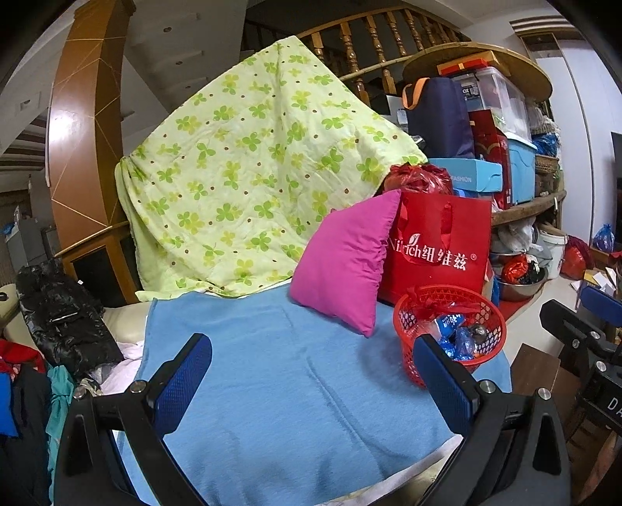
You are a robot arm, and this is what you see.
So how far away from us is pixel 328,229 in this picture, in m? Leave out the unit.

0.763

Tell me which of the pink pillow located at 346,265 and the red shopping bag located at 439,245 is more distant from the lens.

pink pillow

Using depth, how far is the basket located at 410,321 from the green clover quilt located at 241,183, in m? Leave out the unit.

1.033

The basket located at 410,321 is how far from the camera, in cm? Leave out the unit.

46.3

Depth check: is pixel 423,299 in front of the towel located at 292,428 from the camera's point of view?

Nope.

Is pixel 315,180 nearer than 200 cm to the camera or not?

Yep.

